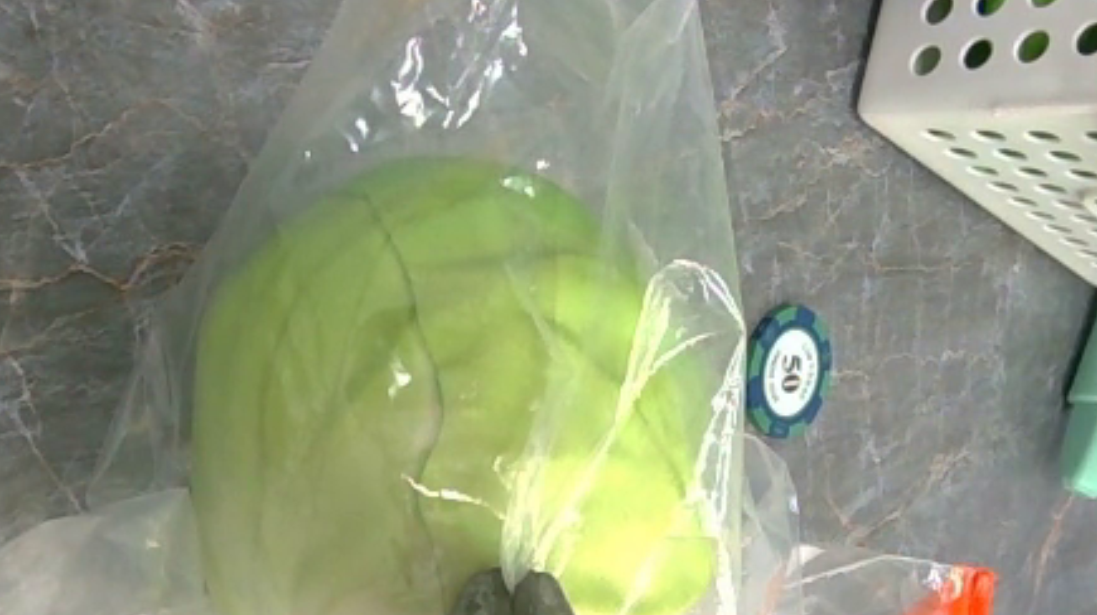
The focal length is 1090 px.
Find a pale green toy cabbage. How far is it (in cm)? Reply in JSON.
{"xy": [445, 429], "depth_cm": 14.6}
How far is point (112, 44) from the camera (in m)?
0.188
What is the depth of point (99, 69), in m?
0.188
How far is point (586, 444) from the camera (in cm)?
15.0
